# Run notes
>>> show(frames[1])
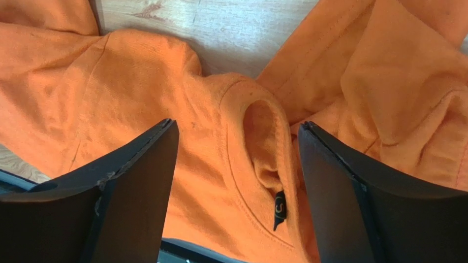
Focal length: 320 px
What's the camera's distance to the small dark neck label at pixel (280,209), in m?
about 0.191 m
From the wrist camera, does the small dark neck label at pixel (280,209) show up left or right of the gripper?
right
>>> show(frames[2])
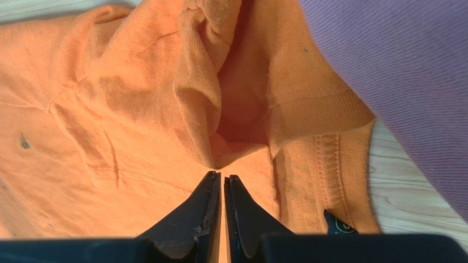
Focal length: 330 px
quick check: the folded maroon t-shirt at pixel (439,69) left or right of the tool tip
right
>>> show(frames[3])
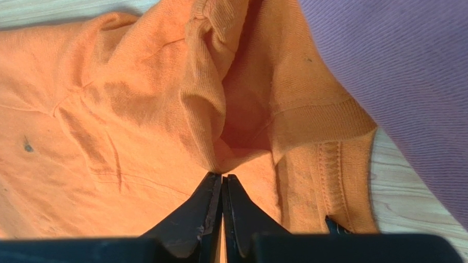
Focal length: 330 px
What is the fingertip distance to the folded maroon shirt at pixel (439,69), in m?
about 0.101 m
